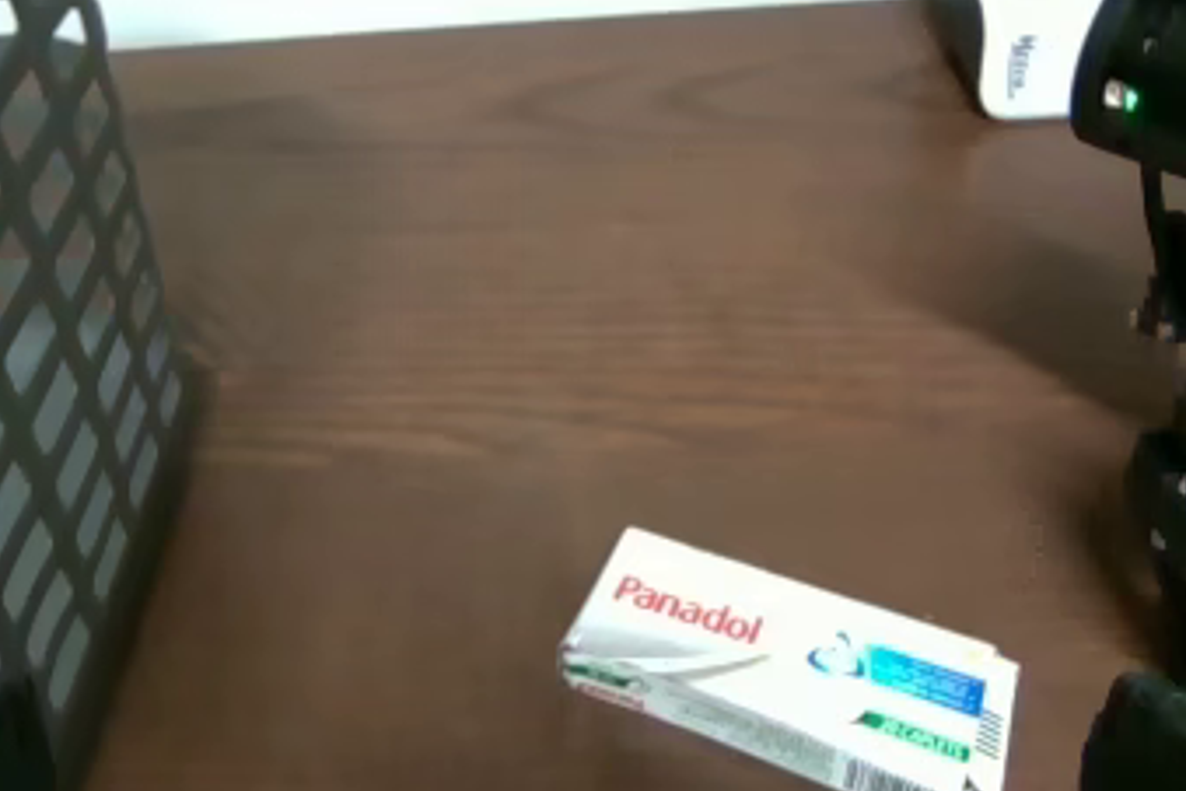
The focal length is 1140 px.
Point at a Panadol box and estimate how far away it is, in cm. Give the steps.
Position in the image: (862, 698)
Edges: (593, 594), (1004, 753)
Size in the image = sqrt((1004 - 593)^2 + (753 - 594)^2) = 441 px
Real size ≈ 12.6 cm
Distance from the camera = focal length * real size / size in the image = 1140 * 12.6 / 441 = 32.6 cm
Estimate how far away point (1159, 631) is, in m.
0.364
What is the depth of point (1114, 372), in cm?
44.6
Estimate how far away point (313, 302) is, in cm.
50.3
